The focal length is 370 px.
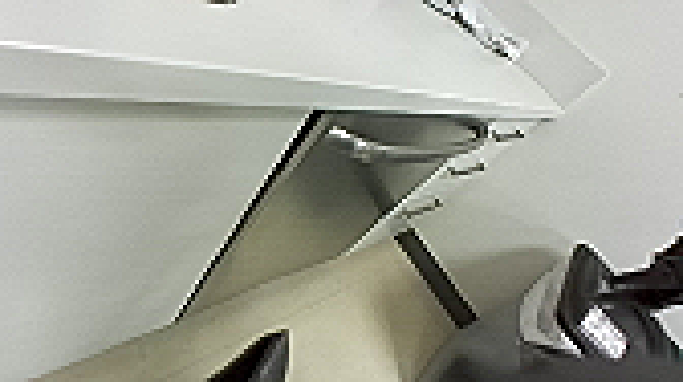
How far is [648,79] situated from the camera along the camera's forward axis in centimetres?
112.0

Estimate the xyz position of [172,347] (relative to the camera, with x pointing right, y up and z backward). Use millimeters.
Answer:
(-441, -412, -967)

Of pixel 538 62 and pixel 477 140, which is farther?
pixel 538 62

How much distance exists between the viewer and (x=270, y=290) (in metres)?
1.233

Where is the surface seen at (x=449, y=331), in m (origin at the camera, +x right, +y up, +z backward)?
(0.466, -0.607, -1.590)

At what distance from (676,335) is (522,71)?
3.228 feet

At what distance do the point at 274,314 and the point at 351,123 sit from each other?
85.8 centimetres

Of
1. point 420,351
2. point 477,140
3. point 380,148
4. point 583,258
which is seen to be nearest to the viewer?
point 380,148

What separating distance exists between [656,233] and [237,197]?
4.261 feet

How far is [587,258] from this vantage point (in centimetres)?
109.4

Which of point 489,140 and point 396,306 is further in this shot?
point 396,306

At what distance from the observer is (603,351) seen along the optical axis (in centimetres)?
81.3

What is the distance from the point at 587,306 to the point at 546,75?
80.8 centimetres

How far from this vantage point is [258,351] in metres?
0.107

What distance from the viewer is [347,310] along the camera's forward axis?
4.458 feet

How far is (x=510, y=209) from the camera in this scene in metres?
1.433

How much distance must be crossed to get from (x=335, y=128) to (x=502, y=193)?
113.3 centimetres

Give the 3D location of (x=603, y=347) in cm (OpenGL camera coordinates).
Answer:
(58.2, -34.8, -81.6)

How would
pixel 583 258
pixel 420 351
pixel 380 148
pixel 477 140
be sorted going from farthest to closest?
pixel 420 351
pixel 583 258
pixel 477 140
pixel 380 148

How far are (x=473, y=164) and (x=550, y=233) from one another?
39.6 centimetres

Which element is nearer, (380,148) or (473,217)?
(380,148)

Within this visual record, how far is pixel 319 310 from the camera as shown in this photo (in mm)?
1289

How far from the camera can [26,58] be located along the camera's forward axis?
0.230m
